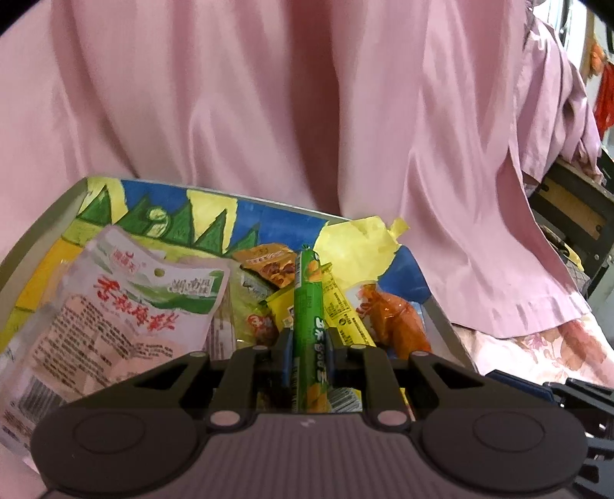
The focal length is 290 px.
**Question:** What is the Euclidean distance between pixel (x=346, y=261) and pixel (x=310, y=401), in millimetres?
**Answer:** Around 201 mm

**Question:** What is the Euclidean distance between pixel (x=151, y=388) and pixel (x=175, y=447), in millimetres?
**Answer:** Around 33 mm

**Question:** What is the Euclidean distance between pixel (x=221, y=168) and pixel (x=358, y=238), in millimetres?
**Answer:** Around 168 mm

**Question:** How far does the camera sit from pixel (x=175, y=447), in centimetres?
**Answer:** Around 4.6 cm

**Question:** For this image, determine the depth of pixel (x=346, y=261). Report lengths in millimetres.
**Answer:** Around 305 mm

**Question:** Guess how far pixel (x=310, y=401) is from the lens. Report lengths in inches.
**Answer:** Around 4.7 in

